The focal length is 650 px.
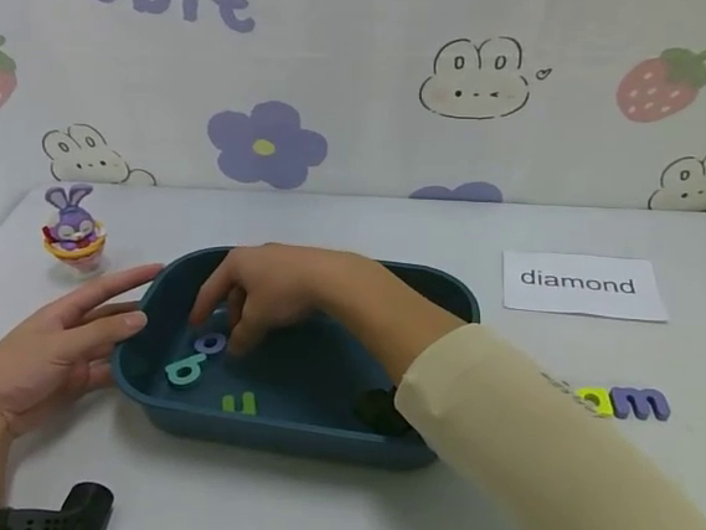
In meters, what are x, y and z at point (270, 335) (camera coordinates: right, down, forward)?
(-0.062, 0.059, 0.487)

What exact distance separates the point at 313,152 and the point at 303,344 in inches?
9.78

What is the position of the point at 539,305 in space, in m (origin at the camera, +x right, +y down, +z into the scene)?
(0.158, 0.038, 0.558)

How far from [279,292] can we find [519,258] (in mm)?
278

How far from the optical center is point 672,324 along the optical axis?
0.54 metres

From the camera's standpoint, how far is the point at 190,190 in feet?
2.28

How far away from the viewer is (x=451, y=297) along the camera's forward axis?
18.40 inches

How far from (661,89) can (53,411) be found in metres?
0.56

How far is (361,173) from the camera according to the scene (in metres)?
0.66

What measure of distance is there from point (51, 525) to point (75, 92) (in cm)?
44.5

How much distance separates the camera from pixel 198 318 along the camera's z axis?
1.620ft

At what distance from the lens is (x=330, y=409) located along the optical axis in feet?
1.40

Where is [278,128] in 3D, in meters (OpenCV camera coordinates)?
(-0.074, -0.149, 0.626)

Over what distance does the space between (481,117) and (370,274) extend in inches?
10.83

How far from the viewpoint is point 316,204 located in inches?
26.79

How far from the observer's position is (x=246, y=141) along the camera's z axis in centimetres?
63.8

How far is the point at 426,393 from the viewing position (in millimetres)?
325
